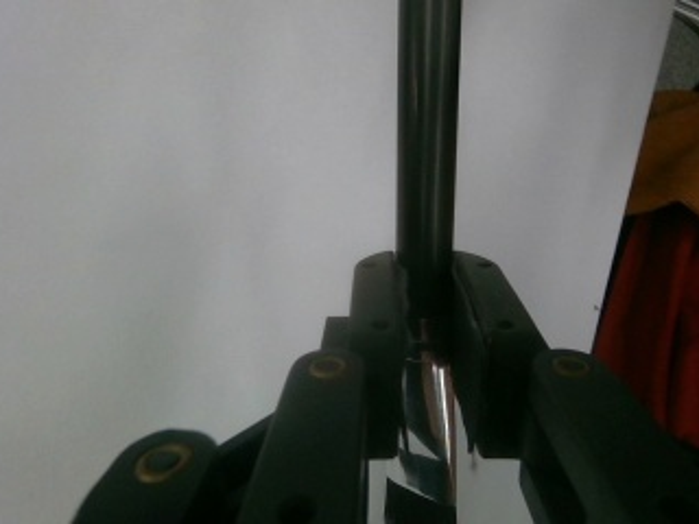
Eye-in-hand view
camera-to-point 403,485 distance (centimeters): 9.6
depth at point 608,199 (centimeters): 22.2
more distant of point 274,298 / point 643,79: point 643,79
